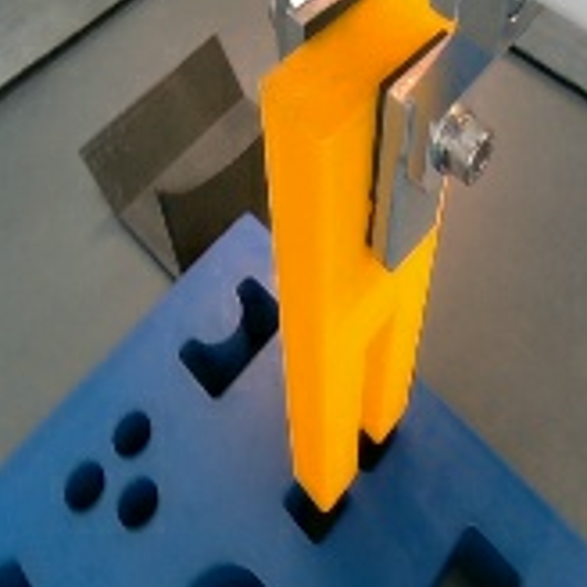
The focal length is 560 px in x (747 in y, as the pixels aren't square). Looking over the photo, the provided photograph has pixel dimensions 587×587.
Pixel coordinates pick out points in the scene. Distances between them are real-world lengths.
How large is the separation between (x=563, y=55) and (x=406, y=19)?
356 millimetres

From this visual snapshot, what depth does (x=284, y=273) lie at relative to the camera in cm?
14.9

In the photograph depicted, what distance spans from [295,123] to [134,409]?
187 mm

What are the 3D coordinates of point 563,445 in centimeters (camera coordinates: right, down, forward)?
(14.8, 6.2, 29.6)

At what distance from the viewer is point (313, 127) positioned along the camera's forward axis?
0.113m

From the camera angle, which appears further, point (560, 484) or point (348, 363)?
point (560, 484)

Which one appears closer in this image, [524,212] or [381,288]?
[381,288]

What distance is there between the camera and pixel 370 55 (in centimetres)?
12.2

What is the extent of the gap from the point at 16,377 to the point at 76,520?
124 millimetres

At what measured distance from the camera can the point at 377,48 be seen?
0.402 ft

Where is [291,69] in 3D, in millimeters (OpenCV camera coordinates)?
(0, -36, 122)

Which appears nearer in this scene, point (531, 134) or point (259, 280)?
point (259, 280)

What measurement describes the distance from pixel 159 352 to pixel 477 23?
0.711 feet

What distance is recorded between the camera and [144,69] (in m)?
0.462

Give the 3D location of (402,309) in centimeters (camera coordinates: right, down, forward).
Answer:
(3.5, 0.4, 17.8)

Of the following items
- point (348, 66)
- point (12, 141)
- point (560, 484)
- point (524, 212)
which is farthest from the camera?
point (12, 141)

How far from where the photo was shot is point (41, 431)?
270 millimetres

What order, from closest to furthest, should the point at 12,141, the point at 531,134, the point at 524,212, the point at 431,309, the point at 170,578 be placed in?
the point at 170,578 → the point at 431,309 → the point at 524,212 → the point at 531,134 → the point at 12,141

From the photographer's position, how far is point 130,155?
387mm

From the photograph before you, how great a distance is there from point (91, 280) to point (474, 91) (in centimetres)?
29.6

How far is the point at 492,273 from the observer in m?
0.349

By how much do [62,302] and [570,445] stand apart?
1.023 feet

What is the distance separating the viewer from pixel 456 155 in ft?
0.364
